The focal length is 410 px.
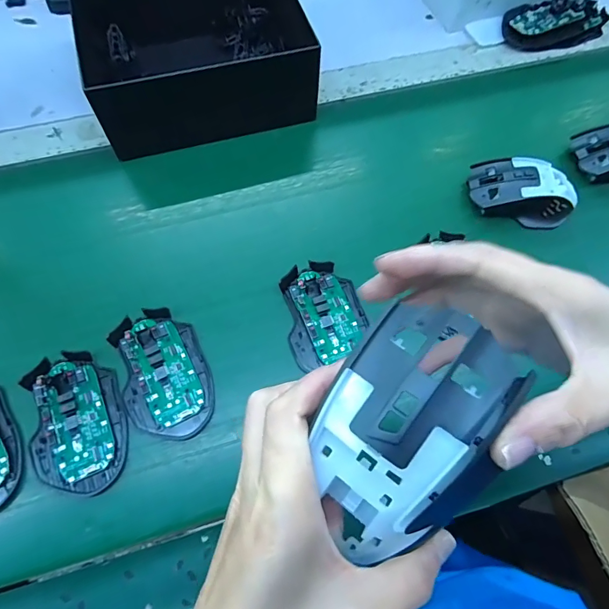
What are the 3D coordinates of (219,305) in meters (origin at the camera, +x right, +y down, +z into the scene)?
(-0.080, 0.001, 0.390)

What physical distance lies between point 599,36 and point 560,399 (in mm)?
648

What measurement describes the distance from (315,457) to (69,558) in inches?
10.85

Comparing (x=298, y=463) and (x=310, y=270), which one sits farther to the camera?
(x=310, y=270)

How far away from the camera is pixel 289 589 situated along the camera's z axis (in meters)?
0.14

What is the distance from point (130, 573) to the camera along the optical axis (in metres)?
0.30

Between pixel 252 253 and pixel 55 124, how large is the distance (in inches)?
11.29

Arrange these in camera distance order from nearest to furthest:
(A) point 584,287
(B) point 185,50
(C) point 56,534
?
(A) point 584,287 < (C) point 56,534 < (B) point 185,50

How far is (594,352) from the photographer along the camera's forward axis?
160mm

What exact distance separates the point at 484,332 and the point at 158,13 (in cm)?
56.4

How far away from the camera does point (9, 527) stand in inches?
12.43

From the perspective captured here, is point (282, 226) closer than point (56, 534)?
No

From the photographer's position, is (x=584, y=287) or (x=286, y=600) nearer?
(x=286, y=600)

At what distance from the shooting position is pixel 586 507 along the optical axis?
1.123 ft

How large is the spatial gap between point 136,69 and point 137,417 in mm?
411

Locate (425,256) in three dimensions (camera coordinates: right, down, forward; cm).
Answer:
(5.3, -2.0, 17.9)

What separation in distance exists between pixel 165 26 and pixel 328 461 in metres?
0.57

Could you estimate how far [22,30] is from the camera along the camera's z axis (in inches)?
21.19

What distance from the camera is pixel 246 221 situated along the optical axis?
42.9cm

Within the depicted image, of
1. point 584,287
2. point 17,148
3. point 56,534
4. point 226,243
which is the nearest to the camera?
point 584,287

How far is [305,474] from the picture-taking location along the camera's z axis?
0.16 m

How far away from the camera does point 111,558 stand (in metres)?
0.31

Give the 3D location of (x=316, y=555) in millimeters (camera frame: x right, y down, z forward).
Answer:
(5, 94, 152)
